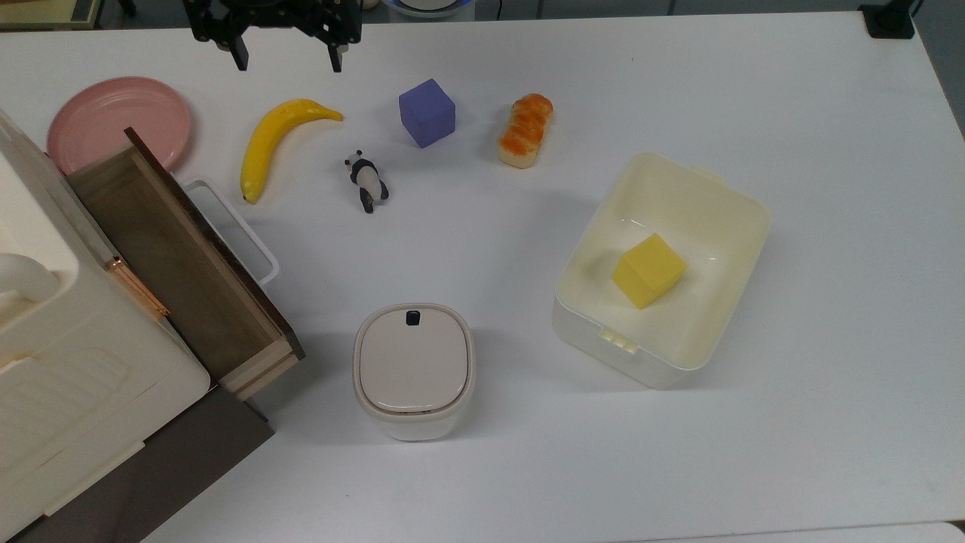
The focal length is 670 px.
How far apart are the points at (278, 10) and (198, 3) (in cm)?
7.0
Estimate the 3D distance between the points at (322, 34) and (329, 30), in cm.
1.7
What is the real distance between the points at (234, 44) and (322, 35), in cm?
8.9
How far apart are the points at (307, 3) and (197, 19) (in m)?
0.103
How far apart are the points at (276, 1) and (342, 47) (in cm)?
10.0
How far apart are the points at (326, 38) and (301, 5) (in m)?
0.042
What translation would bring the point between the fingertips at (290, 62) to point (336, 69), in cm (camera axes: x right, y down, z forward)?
4.8, 0.8, -0.8
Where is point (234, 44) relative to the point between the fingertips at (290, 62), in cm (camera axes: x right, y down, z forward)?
-4.3, -0.5, -3.7
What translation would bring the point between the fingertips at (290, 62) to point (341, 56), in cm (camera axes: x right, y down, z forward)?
5.5, 0.0, -2.0
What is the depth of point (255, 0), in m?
0.545
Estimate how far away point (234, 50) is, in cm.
64.0
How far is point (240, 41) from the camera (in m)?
0.652
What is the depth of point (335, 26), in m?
0.629
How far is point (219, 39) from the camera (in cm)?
62.3
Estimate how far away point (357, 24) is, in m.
0.628
